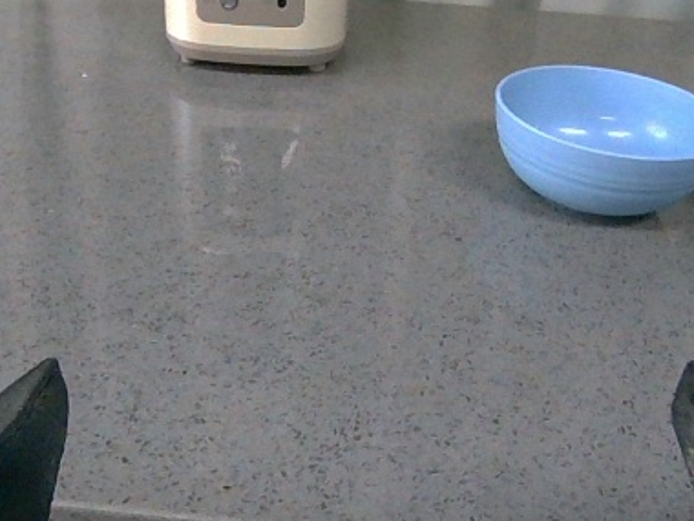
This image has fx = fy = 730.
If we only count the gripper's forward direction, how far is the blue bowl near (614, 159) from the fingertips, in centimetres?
26.5 cm
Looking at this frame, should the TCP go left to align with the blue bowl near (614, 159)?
no
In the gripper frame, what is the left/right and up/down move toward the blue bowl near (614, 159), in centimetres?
right 15.6 cm / down 8.5 cm
